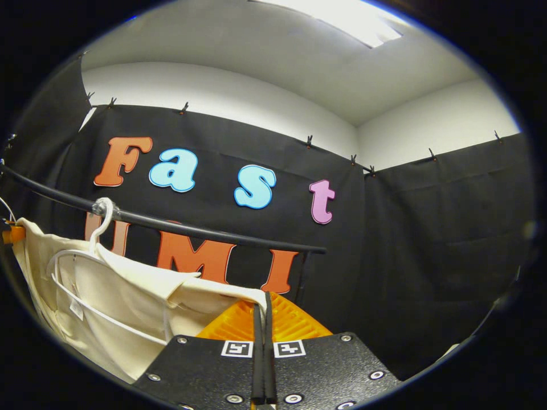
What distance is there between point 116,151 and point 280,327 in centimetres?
111.5

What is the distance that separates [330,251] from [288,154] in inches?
27.52

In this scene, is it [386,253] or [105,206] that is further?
[386,253]

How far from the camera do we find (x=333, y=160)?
1.148 meters

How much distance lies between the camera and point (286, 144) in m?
1.075

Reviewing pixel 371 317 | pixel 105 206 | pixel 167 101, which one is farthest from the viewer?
pixel 167 101

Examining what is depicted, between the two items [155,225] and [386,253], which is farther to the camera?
[386,253]

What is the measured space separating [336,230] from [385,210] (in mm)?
407

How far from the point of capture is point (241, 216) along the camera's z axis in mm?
874

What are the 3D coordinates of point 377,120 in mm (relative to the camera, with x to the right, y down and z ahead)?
(1323, -1203, 1771)

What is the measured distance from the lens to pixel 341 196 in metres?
1.102

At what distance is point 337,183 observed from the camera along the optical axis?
43.65 inches

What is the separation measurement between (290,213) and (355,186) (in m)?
0.556

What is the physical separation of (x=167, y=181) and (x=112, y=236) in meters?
0.434

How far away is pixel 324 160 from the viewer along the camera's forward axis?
3.680ft

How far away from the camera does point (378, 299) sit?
0.837m

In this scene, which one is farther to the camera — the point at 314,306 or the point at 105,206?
the point at 314,306

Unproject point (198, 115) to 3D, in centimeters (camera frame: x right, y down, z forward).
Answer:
(-44.7, -62.7, 92.0)

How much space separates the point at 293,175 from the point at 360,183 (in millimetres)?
532

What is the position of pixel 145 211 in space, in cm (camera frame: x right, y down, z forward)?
(-60.1, 3.1, 70.3)

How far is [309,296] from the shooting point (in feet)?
2.893

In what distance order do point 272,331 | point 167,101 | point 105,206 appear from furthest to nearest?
1. point 167,101
2. point 105,206
3. point 272,331

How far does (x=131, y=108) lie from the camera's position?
720mm
